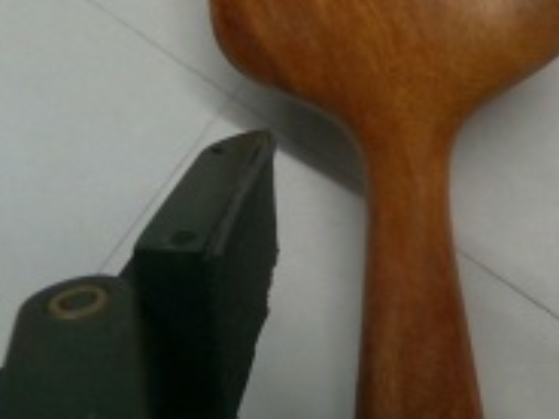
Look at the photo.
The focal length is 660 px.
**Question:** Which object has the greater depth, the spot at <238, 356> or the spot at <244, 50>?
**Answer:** the spot at <244, 50>

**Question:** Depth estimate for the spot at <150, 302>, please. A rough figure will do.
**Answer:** 7 centimetres

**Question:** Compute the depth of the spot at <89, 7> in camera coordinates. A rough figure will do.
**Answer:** 19 centimetres

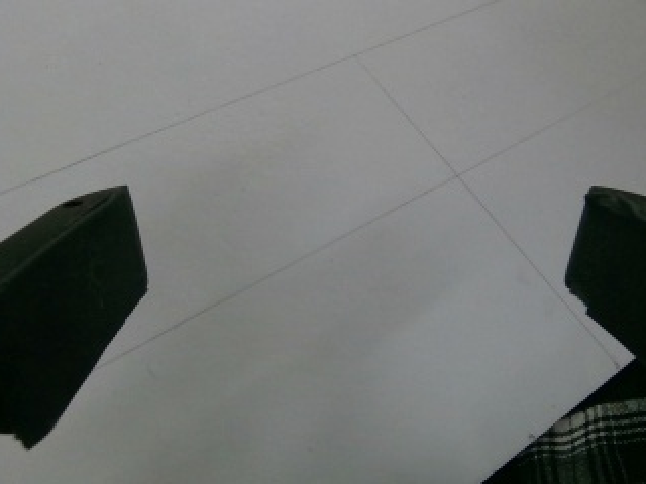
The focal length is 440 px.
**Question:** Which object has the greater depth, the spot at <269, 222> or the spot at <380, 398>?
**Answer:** the spot at <269, 222>

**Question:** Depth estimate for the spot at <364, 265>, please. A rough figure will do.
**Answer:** 19 centimetres

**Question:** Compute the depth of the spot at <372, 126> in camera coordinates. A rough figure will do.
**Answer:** 22 centimetres

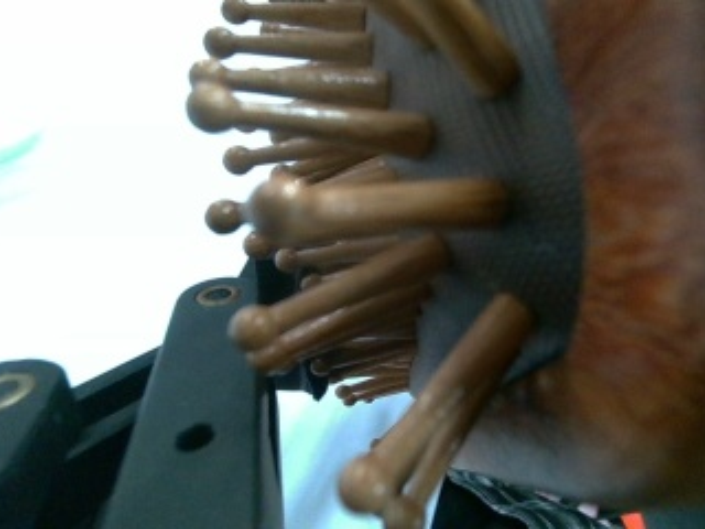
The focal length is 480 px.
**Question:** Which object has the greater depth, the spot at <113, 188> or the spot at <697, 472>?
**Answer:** the spot at <113, 188>

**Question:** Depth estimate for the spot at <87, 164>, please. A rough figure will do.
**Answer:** 26 centimetres

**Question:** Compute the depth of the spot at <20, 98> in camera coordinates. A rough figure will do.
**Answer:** 26 centimetres

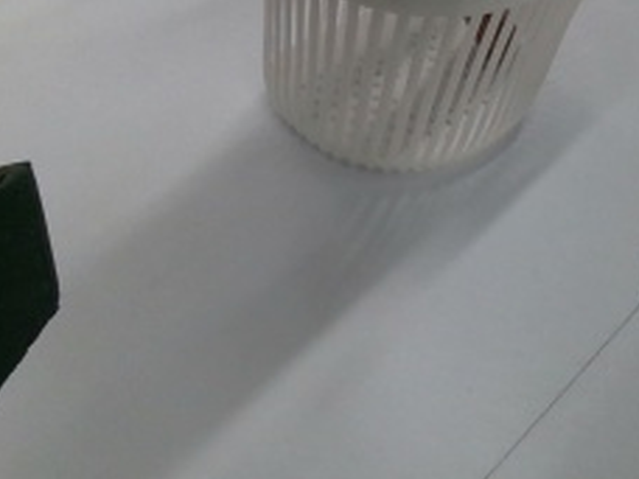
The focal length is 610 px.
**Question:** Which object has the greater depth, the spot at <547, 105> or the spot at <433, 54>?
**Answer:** the spot at <547, 105>

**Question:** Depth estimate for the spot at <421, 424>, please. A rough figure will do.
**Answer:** 19 centimetres

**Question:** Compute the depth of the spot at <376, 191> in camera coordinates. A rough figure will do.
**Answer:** 24 centimetres

